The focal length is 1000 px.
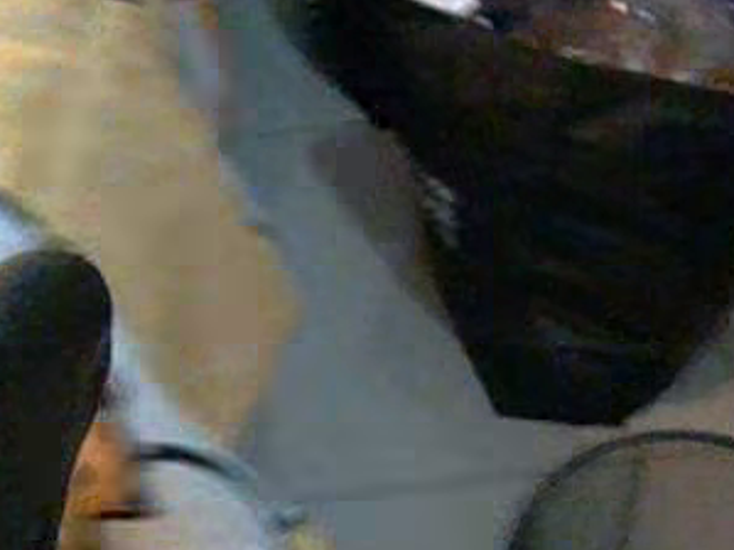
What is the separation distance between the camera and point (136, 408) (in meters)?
0.33

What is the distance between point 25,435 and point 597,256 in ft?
2.71

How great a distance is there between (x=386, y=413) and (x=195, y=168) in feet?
1.72

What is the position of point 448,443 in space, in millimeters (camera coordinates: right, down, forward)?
(73, 153, 924)

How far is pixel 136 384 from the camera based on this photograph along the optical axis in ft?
1.11

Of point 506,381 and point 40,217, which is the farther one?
point 506,381

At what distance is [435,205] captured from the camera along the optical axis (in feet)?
3.15

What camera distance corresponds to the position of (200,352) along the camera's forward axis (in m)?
0.42

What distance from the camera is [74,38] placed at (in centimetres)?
40.3

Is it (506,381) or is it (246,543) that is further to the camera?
(506,381)

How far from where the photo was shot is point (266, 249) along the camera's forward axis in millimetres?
513

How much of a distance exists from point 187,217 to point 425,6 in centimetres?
53.5

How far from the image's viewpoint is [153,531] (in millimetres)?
330

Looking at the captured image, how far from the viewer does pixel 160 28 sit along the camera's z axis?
20.43 inches

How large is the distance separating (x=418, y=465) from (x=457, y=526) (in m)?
0.07

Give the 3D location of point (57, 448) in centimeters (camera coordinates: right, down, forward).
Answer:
(-2.8, 1.6, 9.1)

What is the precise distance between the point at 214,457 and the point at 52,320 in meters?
0.28

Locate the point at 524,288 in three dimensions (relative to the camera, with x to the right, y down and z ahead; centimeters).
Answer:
(14.2, 1.2, 91.6)

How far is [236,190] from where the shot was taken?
50.9 centimetres

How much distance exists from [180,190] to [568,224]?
1.628 ft
